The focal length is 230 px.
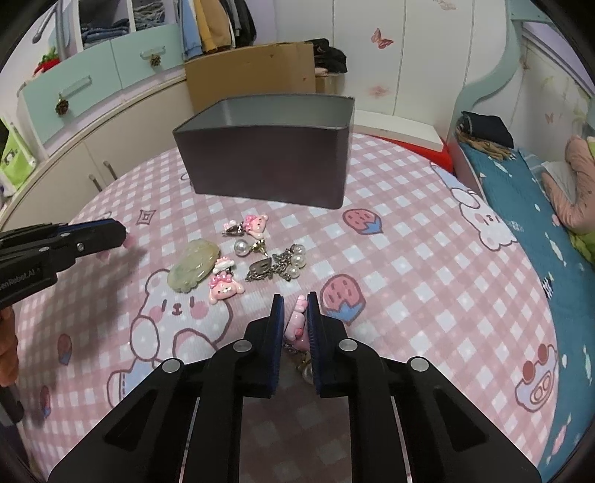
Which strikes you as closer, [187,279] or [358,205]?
[187,279]

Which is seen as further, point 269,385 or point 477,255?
point 477,255

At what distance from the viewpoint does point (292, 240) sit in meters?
0.16

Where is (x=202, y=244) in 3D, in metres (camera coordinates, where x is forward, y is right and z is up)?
(0.153, -0.064, 0.002)

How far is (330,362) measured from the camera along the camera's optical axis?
7.2 centimetres

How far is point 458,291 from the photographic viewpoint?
12.6cm

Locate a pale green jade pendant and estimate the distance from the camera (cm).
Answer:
(193, 269), 14.2 cm

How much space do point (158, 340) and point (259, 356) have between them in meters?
0.09

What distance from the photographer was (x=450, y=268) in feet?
0.45

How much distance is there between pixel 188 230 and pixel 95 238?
3.21 inches

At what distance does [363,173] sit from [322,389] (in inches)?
7.74

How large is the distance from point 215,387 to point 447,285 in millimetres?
148

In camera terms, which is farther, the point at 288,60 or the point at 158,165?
the point at 288,60

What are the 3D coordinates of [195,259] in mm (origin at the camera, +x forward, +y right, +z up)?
(145, -66, -8)

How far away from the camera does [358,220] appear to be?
0.17m

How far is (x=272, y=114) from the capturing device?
21.6cm

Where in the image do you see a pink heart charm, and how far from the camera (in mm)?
(296, 327), 115 mm

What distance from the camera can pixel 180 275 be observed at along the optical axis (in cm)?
13.9

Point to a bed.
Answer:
(528, 193)

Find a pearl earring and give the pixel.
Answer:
[307, 373]

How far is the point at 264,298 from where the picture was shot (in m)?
0.14
